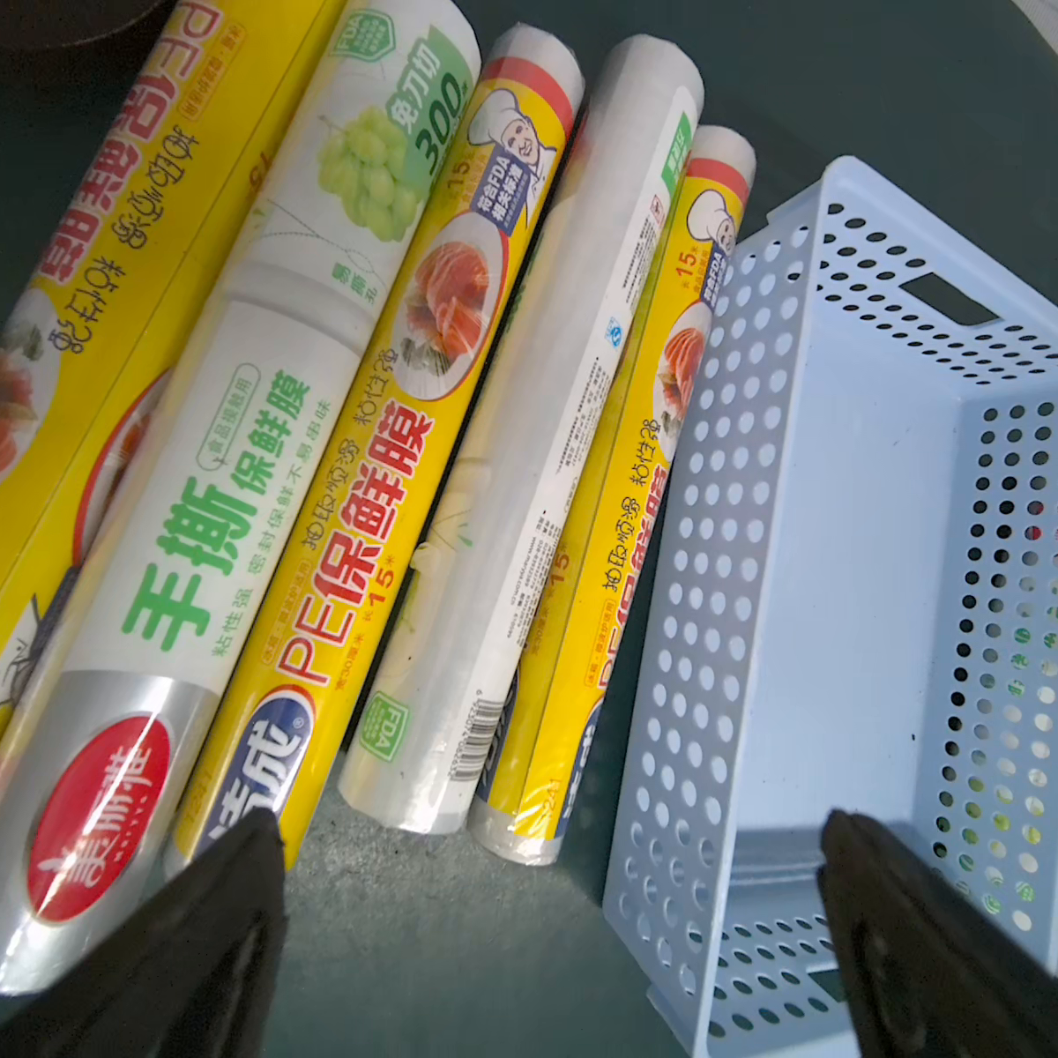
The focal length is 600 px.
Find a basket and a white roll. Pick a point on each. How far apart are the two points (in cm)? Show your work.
Basket: pixel (867, 655), depth ≈ 36.9 cm
White roll: pixel (479, 563), depth ≈ 21.2 cm
Difference in the image plane ≈ 22.9 cm
Depth difference = 36.9 - 21.2 = 15.7 cm
Total distance = √(difference in the image plane² + depth difference²) = √(22.9² + 15.7²) = 27.8 cm
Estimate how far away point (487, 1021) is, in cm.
26.2
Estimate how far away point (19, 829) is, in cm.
15.2
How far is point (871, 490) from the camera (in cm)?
36.9
